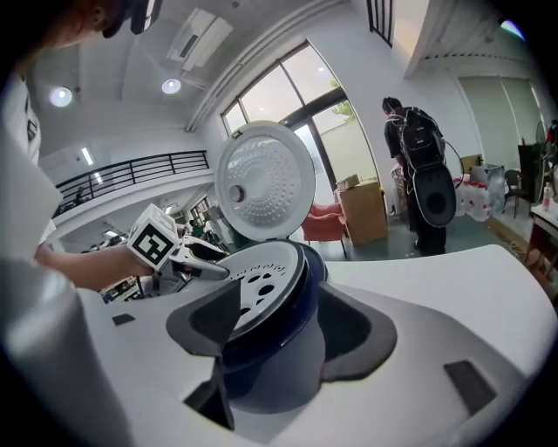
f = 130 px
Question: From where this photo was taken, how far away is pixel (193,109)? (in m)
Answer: About 3.584 meters.

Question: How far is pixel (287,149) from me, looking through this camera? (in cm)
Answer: Somewhere near 22.5 centimeters.

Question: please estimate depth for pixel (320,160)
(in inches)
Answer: About 108.2 inches.

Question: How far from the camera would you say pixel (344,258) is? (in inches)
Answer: The camera is 60.6 inches from pixel (344,258).

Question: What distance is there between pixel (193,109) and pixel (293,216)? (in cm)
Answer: ~622.6 centimeters

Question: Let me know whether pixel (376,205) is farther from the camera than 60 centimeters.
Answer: Yes

